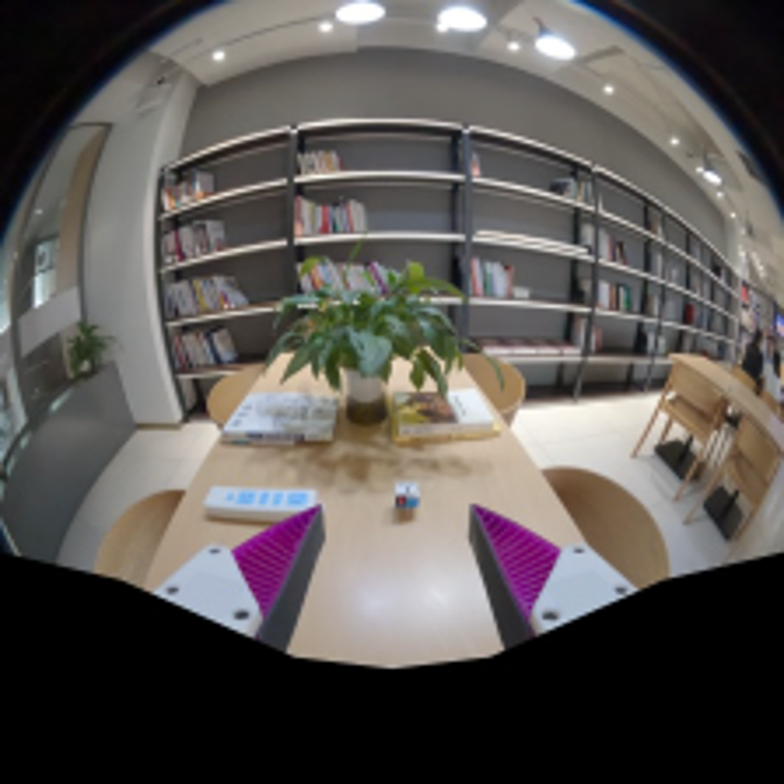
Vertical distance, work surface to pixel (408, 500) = 36 mm.
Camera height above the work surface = 372 mm.
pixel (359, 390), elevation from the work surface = 88 mm.
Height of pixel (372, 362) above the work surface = 201 mm.
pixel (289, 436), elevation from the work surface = 27 mm.
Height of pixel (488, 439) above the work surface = 0 mm.
